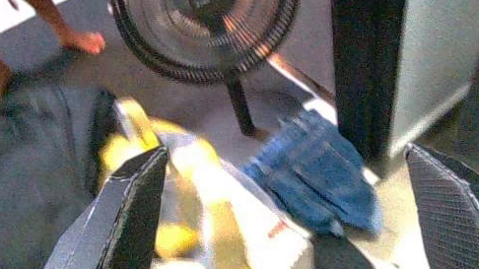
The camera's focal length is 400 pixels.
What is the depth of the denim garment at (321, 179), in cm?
86.7
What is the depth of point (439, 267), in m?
0.091
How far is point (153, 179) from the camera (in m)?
0.101
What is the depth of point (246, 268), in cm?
32.2
